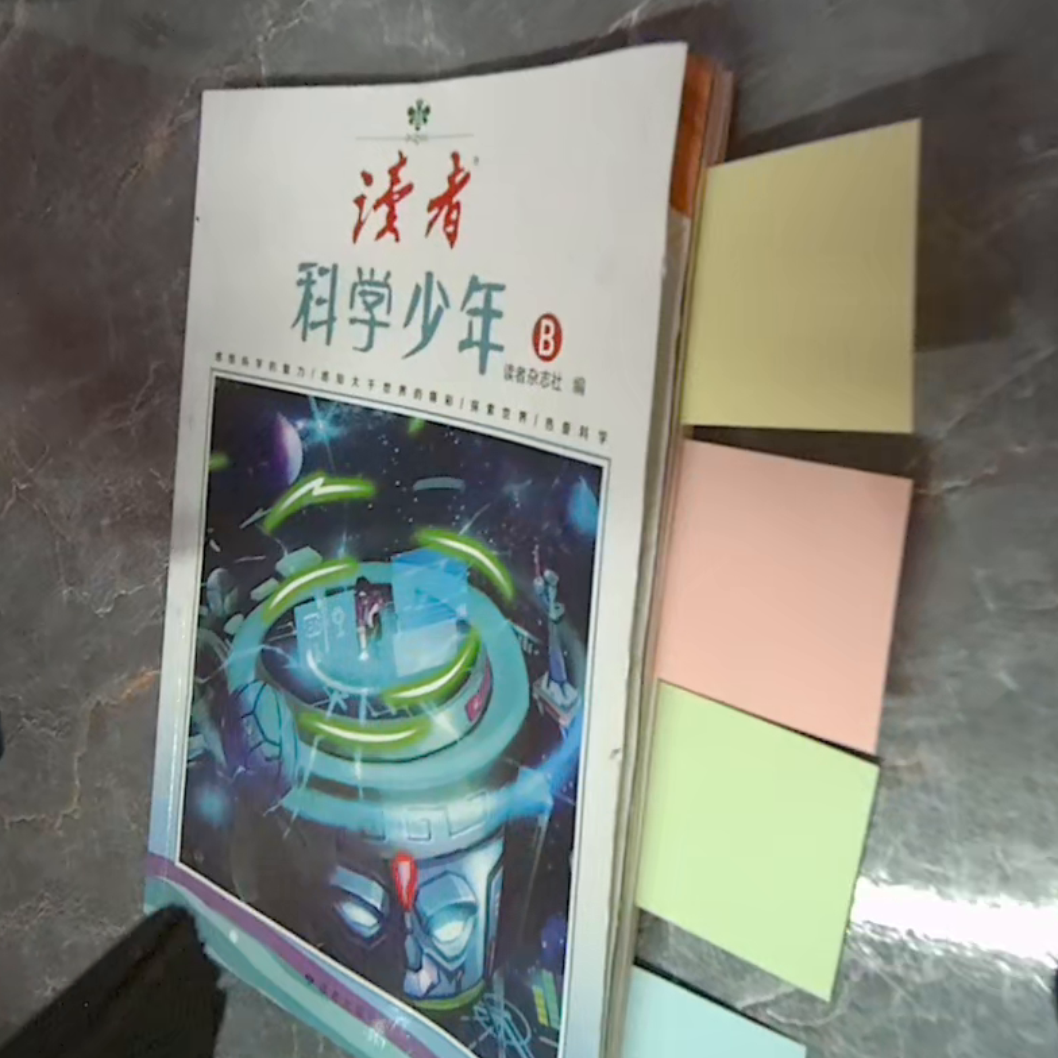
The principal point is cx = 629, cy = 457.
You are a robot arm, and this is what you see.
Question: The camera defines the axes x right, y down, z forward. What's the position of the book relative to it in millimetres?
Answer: [-51, -54, 251]

